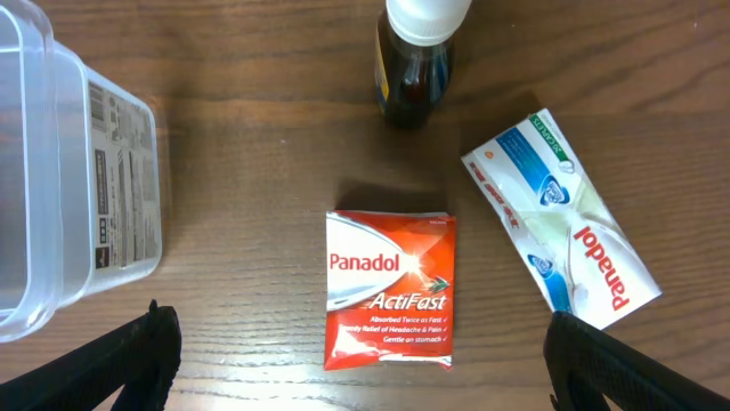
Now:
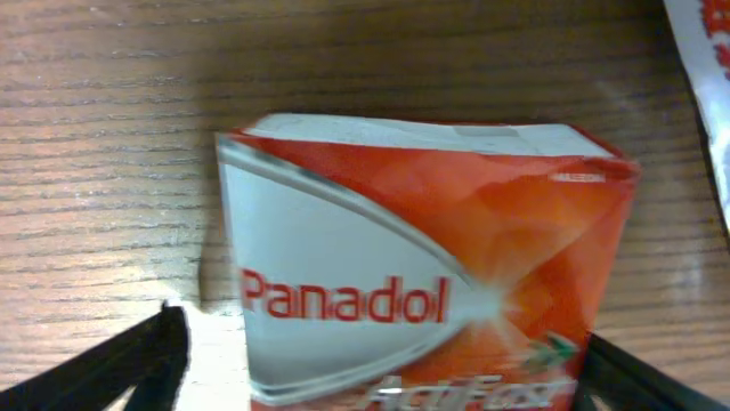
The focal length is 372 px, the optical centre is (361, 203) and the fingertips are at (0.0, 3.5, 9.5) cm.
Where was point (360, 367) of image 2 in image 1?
[370, 289]
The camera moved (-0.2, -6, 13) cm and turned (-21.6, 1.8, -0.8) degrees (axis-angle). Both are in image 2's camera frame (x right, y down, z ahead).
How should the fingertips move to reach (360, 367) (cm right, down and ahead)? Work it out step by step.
Same point in image 1: (370, 289)
Lens distortion: small
With the camera's turn undone = (370, 289) rotated by (21.6, -1.8, 0.8) degrees = (358, 147)
Shift in y = 147 - 367 = -220 px
Pixels from centre = 147 - 203 = -56 px
Depth = (focal length * move down - pixels from centre * move ahead) / shift = (372 * (-6) - (-56) * 13) / (-220) = (-2232 - (-728)) / (-220) = -1504 / (-220) = 6.8 cm
Right of the camera = (x - centre x) * depth / focal length = (360 - 361) * 6.8 / 372 = 0.0 cm
Down from the camera = (y - centre y) * depth / focal length = (367 - 203) * 6.8 / 372 = 3.0 cm
Offset = (right, down, depth) - fingertips = (0.0, 3.0, 6.8) - (0.0, 3.5, 9.5) = (0.0, -0.5, -2.7) cm
Is that point where the fingertips would close? maybe
